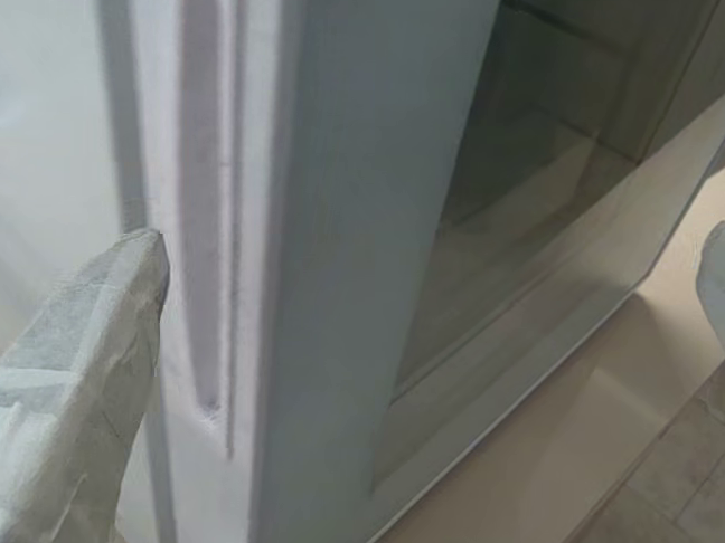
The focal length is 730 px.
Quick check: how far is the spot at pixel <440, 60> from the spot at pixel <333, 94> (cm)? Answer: 3.1 centimeters
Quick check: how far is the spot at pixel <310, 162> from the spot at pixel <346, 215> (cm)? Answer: 2.3 centimeters
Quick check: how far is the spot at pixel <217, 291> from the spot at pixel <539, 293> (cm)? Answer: 19.8 centimeters
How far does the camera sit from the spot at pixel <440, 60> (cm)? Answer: 14.8 centimeters
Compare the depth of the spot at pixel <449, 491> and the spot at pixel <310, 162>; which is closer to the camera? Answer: The spot at pixel <310, 162>
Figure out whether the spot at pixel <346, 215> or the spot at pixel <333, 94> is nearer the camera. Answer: The spot at pixel <333, 94>
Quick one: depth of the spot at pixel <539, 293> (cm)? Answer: 32.3 centimeters
